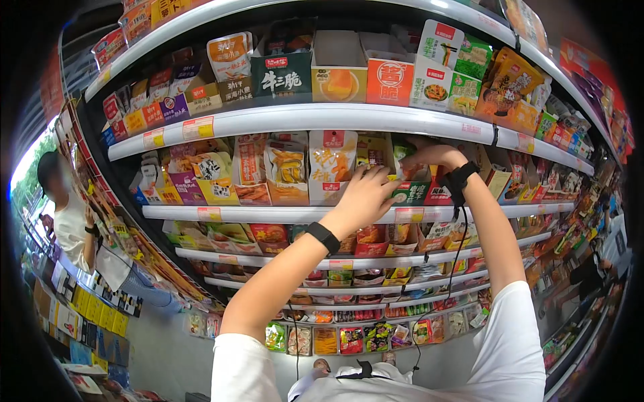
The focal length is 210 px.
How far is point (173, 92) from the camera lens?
0.285 metres

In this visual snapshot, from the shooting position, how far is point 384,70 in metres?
0.241

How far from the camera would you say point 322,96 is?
279mm

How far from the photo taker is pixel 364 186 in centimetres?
35.0

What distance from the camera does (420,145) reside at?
0.373 meters

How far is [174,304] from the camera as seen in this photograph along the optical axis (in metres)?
1.042

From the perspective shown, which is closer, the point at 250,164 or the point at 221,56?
the point at 221,56

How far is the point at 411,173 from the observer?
1.368 feet

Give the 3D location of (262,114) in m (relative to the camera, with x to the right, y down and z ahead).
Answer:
(-0.101, -0.136, 0.291)

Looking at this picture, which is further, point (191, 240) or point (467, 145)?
point (191, 240)

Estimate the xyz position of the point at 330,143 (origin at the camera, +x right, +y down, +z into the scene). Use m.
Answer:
(0.007, -0.112, 0.384)

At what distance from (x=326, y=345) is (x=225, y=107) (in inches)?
51.08

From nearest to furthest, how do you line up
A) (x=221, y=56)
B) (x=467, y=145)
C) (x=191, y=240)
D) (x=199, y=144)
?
(x=221, y=56) < (x=199, y=144) < (x=467, y=145) < (x=191, y=240)

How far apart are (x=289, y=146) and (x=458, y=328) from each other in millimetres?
1593

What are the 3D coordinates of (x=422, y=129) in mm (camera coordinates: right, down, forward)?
(150, -113, 283)

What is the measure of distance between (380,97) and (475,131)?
7.06 inches

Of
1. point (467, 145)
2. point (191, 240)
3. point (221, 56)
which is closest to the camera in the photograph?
point (221, 56)

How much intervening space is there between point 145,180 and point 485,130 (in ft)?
2.691

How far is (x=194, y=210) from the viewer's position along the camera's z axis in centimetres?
44.5

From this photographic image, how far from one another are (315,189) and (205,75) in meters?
0.335

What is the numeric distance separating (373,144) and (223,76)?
348 mm

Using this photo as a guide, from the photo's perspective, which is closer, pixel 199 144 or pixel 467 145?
pixel 199 144

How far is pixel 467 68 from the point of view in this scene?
22.3 cm
